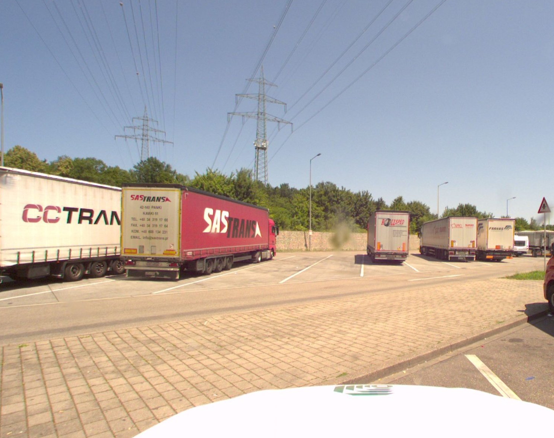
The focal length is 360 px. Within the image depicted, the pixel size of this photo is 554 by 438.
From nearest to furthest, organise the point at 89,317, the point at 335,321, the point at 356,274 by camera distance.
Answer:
the point at 335,321, the point at 89,317, the point at 356,274

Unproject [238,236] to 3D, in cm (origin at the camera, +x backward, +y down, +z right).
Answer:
(-2291, 104, -203)

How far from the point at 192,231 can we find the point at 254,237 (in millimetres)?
9233

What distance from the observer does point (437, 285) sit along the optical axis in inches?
446

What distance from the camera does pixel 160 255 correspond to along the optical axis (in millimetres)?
16565

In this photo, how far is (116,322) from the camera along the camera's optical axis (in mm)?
7982

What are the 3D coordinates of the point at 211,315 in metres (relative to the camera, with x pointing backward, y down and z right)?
(-8.35, 2.10, -1.33)

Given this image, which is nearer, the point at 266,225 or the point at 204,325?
the point at 204,325

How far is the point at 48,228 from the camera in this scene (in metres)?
15.5

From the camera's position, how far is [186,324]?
6.80 meters

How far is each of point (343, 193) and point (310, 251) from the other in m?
15.6

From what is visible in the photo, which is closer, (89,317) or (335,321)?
(335,321)

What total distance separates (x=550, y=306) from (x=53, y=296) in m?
14.3

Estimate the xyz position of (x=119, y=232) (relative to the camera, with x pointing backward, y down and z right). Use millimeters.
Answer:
(-16555, 613, -6073)

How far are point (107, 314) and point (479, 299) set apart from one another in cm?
886

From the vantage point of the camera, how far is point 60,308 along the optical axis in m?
10.6

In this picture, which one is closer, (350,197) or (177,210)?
(177,210)

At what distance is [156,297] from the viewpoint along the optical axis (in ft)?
39.9

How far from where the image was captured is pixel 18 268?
49.1ft

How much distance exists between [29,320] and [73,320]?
1056mm

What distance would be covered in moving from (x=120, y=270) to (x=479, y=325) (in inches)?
682

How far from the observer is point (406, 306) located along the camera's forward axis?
25.4 ft

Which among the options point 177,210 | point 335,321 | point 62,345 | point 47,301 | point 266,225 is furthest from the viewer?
point 266,225
